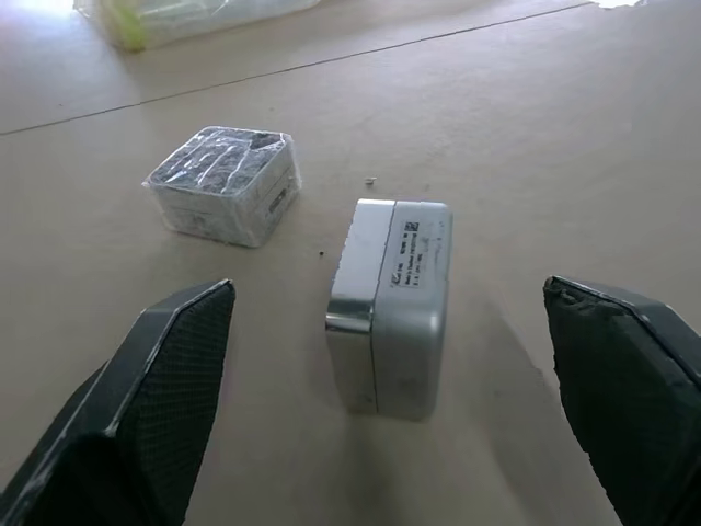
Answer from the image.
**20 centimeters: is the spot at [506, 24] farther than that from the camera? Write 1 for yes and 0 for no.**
1

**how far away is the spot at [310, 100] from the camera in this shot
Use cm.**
22.0 centimeters.

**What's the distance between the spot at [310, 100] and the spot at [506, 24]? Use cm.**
14.0 centimeters.

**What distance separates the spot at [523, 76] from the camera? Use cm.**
21.4 centimeters.

